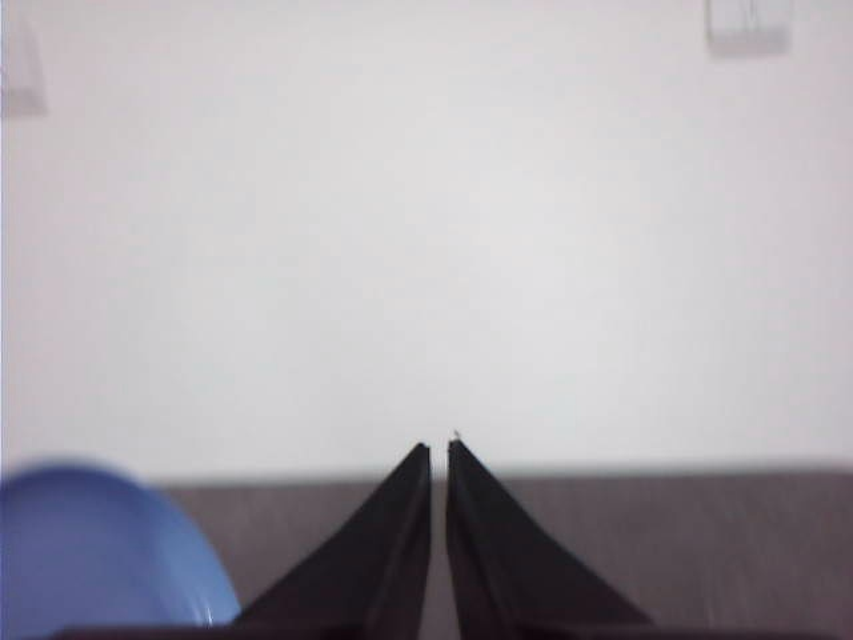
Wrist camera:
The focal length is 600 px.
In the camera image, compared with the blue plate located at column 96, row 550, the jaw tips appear higher.
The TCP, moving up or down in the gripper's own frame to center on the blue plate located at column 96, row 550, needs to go 17.5 cm down.
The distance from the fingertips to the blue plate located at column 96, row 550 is 31.1 cm.
